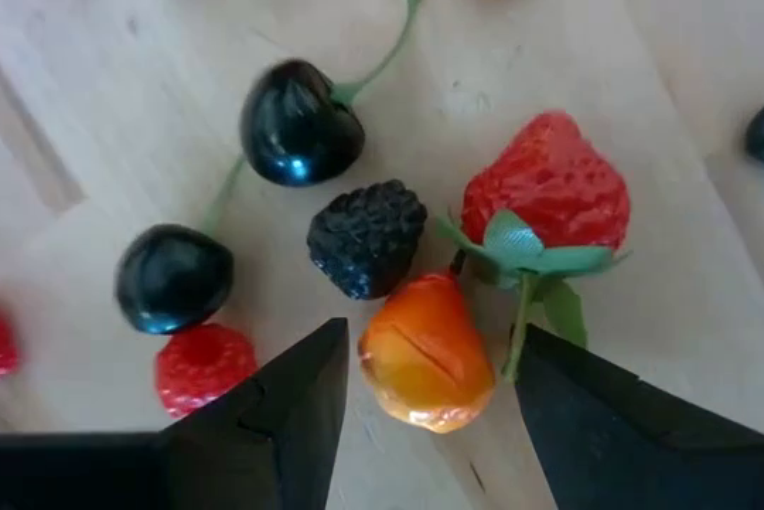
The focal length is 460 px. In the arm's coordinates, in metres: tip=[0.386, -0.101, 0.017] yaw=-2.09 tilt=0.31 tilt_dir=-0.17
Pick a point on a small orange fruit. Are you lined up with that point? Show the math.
Small orange fruit: pixel (423, 367)
Spot straight below the gripper: (431, 339)
Offset right in the image ≈ -0.001 m
Offset up in the image ≈ 0.000 m
Image right, in the arm's axes = (cos(yaw), sin(yaw)) = (cos(-2.09), sin(-2.09)) = (-0.496, -0.868)
Image up, in the arm's axes = (-sin(yaw), cos(yaw)) = (0.868, -0.496)
Move = offset right × image right + offset up × image up = -0.001 × (-0.496, -0.868) + 0.000 × (0.868, -0.496) = (0.000, 0.001) m
Goal = tip + move = (0.386, -0.101) + (0.000, 0.001) = (0.386, -0.100) m
Length of the move = √(0.000² + 0.001²) = 0.001 m
Lined up (within 0.02 m)? 0.001 < 0.02, so yes
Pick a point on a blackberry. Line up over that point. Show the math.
Blackberry: pixel (367, 237)
Spot straight below the gripper: (431, 339)
Offset right in the image ≈ -0.013 m
Offset up in the image ≈ 0.024 m
Image right, in the arm's axes = (cos(yaw), sin(yaw)) = (cos(-2.09), sin(-2.09)) = (-0.496, -0.868)
Image up, in the arm's axes = (-sin(yaw), cos(yaw)) = (0.868, -0.496)
Move = offset right × image right + offset up × image up = -0.013 × (-0.496, -0.868) + 0.024 × (0.868, -0.496) = (0.027, -0.001) m
Goal = tip + move = (0.386, -0.101) + (0.027, -0.001) = (0.413, -0.102) m
Length of the move = √(0.027² + (-0.001)²) = 0.027 m
Lined up before the move (within 0.02 m)? 0.027 ≥ 0.02, so no
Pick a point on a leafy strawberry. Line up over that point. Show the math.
Leafy strawberry: pixel (549, 187)
Spot straight below the gripper: (431, 339)
Offset right in the image ≈ 0.021 m
Offset up in the image ≈ 0.033 m
Image right, in the arm's axes = (cos(yaw), sin(yaw)) = (cos(-2.09), sin(-2.09)) = (-0.496, -0.868)
Image up, in the arm's axes = (-sin(yaw), cos(yaw)) = (0.868, -0.496)
Move = offset right × image right + offset up × image up = 0.021 × (-0.496, -0.868) + 0.033 × (0.868, -0.496) = (0.018, -0.035) m
Goal = tip + move = (0.386, -0.101) + (0.018, -0.035) = (0.404, -0.136) m
Length of the move = √(0.018² + (-0.035)²) = 0.039 m
Lined up before the move (within 0.02 m)? 0.039 ≥ 0.02, so no
